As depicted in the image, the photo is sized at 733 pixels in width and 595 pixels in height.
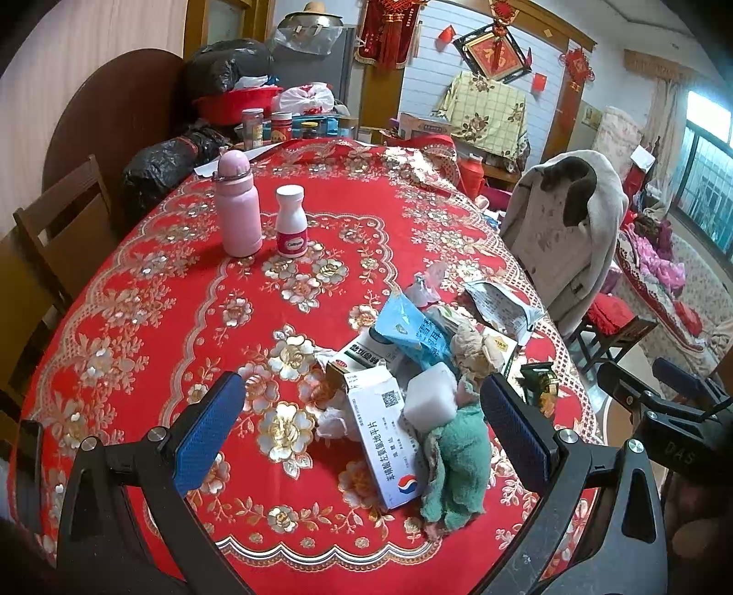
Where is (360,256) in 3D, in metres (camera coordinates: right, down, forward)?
(-0.003, -0.070, 0.459)

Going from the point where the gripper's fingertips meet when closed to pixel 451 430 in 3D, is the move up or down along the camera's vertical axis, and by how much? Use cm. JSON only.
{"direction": "down", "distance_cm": 7.0}

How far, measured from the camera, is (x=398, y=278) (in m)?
0.428

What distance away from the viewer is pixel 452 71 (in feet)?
6.431

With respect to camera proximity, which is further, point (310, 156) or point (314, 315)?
point (310, 156)

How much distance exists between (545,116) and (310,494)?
3.626 meters

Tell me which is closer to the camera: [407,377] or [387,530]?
[387,530]

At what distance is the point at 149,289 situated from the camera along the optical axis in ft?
1.156

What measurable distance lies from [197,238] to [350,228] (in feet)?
0.973

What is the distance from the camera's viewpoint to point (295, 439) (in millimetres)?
240

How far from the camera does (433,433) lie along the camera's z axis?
20.5cm

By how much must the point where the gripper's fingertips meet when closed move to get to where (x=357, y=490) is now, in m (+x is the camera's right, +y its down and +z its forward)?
(-0.004, 0.135, 0.080)

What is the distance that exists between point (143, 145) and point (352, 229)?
113.3cm

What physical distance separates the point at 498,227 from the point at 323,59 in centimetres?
155.6

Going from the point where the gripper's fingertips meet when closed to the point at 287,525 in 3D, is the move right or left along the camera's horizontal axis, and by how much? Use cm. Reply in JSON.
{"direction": "left", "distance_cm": 6.4}

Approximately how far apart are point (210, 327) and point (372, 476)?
26.0 cm

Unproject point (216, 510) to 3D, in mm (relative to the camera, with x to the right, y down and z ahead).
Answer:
(-130, 187, 174)

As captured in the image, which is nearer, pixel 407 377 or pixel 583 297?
pixel 407 377

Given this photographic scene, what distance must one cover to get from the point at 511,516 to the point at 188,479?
0.285m

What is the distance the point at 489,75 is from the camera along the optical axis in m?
1.948

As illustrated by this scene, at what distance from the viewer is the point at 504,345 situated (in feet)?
0.985

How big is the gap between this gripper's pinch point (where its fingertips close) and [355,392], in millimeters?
94

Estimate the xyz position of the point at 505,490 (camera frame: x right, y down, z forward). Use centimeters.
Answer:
(14.3, 19.2, 21.0)

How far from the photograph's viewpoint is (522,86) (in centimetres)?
197.2

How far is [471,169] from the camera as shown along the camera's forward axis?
1165 millimetres

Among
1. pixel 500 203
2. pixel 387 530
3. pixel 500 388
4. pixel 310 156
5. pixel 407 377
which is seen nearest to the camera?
pixel 500 388

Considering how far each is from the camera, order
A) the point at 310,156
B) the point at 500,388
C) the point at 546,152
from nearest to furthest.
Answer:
the point at 500,388 < the point at 310,156 < the point at 546,152
